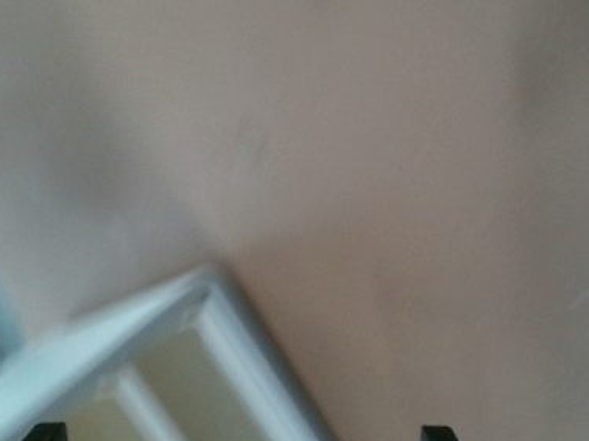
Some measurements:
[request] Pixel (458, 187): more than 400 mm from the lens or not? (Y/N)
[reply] N
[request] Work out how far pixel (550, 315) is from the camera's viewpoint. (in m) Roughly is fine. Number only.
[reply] 0.25
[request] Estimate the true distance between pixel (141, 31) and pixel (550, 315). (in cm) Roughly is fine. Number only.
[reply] 26
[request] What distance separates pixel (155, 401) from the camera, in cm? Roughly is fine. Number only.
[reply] 34
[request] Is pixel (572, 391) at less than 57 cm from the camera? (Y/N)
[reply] Y
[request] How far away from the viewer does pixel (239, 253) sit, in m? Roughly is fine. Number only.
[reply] 0.38
